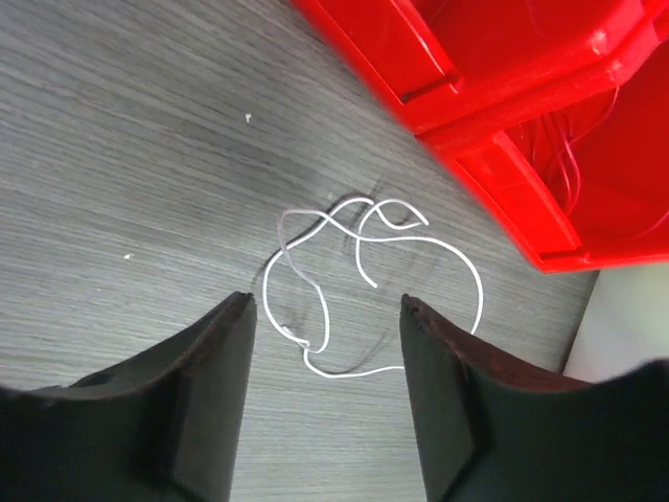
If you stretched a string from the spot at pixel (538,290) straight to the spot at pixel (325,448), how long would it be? 17.6 cm
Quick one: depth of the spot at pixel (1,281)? 14.9 cm
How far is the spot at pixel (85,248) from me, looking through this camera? 15.5 cm
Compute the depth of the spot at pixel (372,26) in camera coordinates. 11.8 cm
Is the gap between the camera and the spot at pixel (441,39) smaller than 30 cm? yep
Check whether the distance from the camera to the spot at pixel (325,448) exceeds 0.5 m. nope
